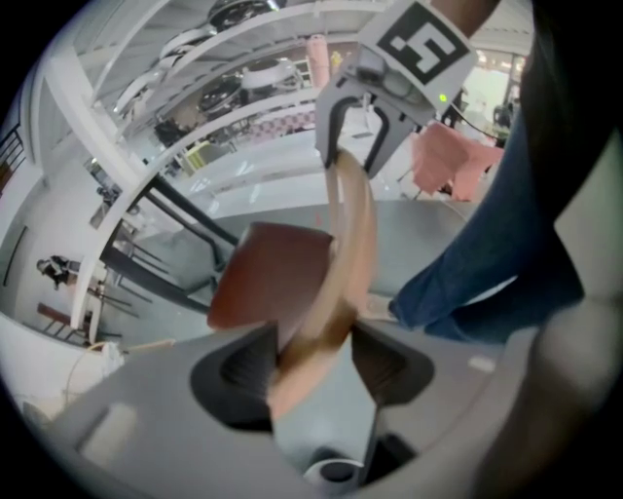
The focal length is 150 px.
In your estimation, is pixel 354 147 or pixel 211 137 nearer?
pixel 354 147

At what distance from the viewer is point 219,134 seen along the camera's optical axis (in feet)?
12.304

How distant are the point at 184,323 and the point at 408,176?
8.305 feet

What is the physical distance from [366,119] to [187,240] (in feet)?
6.486

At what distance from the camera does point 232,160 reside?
111.9 cm

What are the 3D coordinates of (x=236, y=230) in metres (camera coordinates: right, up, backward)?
(-0.630, 0.163, -1.125)

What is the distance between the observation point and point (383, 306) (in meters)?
0.615

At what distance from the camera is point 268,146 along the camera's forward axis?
1073 millimetres

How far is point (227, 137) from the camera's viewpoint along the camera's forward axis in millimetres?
3775

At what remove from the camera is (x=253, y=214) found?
1.175 m

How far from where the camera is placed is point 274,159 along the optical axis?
91.1cm

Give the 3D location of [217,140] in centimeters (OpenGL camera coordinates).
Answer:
(-327.4, 378.4, -383.8)

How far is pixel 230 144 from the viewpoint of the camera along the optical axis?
164.5cm

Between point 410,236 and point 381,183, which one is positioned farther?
point 381,183

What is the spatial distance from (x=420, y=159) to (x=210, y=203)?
231.3 cm

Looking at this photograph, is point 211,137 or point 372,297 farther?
point 211,137

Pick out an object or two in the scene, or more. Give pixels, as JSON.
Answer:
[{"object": "backrest rail", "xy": [344, 262]}]

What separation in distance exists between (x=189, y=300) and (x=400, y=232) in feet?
4.012
